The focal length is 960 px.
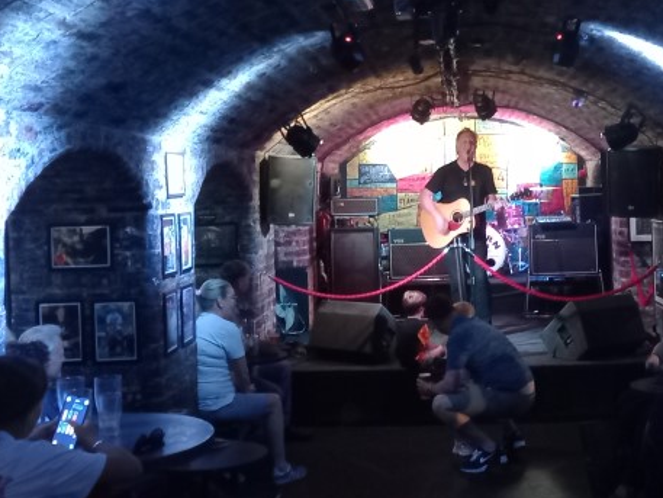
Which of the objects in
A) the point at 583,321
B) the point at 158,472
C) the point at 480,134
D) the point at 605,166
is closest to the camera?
the point at 158,472

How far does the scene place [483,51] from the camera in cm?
840

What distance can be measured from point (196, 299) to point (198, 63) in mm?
2786

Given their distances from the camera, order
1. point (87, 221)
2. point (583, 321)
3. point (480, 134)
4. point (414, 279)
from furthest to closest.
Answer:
1. point (480, 134)
2. point (414, 279)
3. point (583, 321)
4. point (87, 221)

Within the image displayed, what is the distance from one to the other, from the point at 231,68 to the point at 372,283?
240 inches

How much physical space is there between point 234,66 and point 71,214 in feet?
5.04

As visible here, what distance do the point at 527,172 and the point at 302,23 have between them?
29.2ft

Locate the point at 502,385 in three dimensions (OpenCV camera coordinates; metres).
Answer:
(1.18, 0.94, 6.54)

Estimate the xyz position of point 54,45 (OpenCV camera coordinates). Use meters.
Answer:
(-1.32, -0.98, 4.73)

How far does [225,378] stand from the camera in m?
6.33

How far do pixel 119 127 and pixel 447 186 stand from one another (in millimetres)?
5171

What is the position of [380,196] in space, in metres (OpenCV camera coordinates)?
(0.75, -0.78, 14.30)

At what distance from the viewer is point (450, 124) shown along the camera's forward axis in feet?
47.0

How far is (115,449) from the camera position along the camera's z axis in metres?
3.61

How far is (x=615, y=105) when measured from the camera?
967cm

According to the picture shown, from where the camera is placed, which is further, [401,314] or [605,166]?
[401,314]

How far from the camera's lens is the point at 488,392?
21.5 ft

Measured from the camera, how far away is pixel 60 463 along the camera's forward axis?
2808 millimetres

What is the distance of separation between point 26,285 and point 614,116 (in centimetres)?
662

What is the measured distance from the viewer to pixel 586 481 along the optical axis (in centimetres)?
632

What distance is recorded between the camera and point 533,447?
7.24 meters

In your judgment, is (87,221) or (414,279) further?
(414,279)

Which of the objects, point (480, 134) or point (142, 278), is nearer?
point (142, 278)
